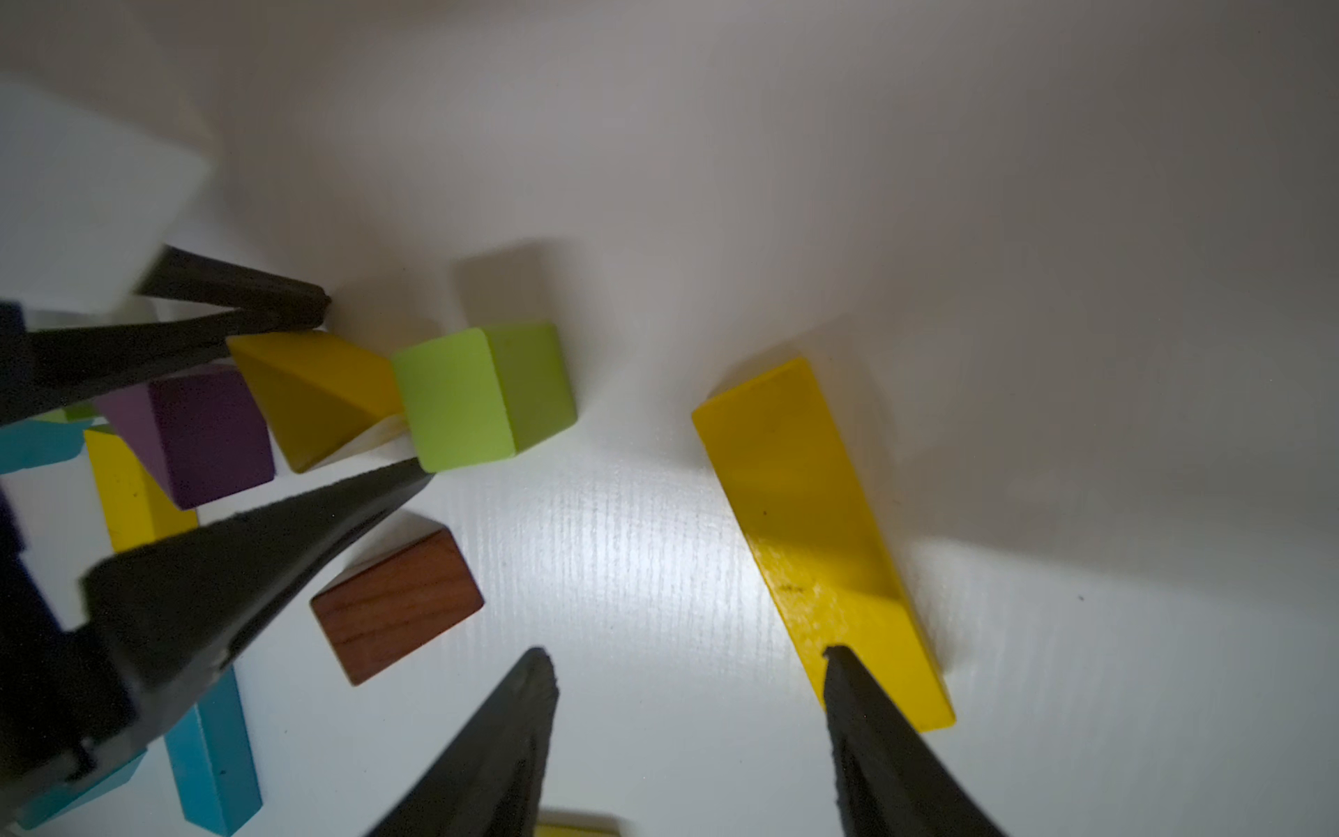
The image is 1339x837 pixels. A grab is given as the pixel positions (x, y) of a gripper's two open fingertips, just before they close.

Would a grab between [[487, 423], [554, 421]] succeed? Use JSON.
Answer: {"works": false, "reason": "too_narrow"}

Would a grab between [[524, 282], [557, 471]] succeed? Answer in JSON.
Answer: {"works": true}

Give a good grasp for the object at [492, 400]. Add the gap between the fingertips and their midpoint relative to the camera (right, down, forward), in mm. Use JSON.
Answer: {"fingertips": [[477, 266], [548, 496]], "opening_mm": 63, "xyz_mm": [-47, -7, 133]}

